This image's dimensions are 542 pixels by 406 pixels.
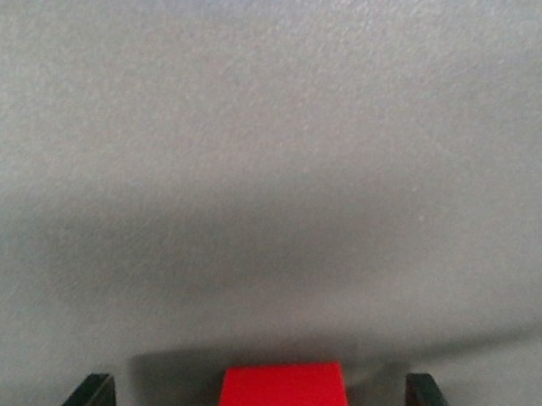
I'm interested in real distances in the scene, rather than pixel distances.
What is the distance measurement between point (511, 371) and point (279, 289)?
77 mm

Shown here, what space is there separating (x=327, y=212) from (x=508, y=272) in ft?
0.187

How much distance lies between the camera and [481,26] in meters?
0.134

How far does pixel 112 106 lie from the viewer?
13.9cm

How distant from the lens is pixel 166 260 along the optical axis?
0.147 meters

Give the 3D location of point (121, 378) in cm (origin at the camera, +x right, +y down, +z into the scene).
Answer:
(-4.6, 5.4, 15.4)

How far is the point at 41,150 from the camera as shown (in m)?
0.142

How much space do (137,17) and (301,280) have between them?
85 mm

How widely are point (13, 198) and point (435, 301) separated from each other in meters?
0.126

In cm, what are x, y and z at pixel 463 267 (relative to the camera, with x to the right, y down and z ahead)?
(5.7, 1.9, 14.6)

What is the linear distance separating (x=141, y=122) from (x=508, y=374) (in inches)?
5.24

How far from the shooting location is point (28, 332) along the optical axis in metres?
0.152

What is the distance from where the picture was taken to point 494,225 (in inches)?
5.65

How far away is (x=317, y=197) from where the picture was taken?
0.469 ft

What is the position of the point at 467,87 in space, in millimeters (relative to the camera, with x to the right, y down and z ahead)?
(54, -31, 137)

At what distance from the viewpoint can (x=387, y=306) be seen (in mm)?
149

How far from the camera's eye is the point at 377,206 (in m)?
0.143
